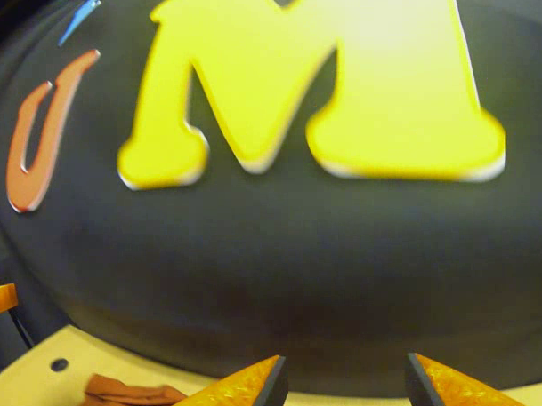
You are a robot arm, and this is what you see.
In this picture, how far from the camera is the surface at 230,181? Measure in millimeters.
About 254 millimeters.
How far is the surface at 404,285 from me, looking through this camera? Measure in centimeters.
The camera is 21.6 centimeters from the surface at 404,285.
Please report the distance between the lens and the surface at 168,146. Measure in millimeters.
Roughly 275 millimeters from the viewpoint.
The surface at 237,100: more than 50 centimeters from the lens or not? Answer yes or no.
no
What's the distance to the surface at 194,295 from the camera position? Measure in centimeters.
About 29.9 centimeters.
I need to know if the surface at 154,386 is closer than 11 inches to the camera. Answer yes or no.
no
